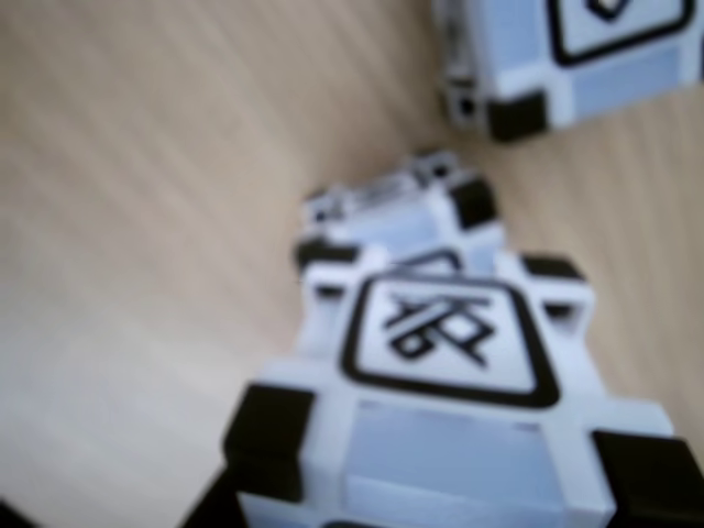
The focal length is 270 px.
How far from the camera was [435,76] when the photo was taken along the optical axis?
0.381 feet

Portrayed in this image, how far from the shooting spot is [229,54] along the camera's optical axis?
11.6cm

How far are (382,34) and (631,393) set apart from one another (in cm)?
26.2

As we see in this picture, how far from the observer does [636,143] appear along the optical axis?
122mm

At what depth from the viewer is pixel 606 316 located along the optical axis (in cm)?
15.6

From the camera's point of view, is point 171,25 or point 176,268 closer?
point 171,25

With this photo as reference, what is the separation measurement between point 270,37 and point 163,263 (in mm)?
128

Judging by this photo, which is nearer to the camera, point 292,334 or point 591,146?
point 591,146

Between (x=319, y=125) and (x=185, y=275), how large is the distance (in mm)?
114

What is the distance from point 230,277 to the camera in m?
0.16

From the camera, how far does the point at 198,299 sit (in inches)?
6.52

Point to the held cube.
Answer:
[451, 384]

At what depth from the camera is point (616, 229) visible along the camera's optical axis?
0.451 ft

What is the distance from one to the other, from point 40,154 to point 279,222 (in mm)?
127

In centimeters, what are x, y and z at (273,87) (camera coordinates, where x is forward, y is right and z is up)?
(12.1, -3.2, 7.9)

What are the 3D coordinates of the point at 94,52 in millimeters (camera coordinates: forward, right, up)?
(118, -112, 95)

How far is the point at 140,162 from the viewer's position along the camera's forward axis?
13.6cm
